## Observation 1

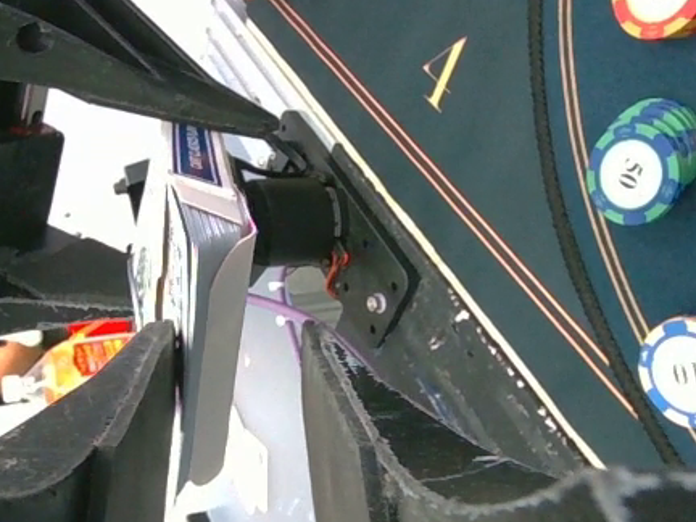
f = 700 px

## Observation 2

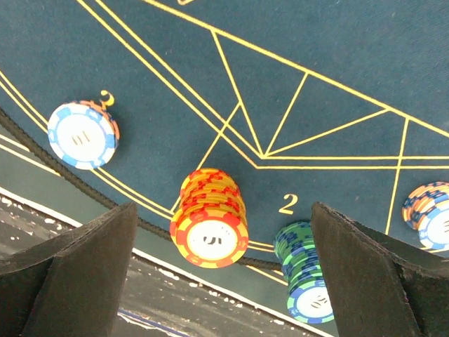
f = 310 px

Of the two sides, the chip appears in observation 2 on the left.
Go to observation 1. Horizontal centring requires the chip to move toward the left.
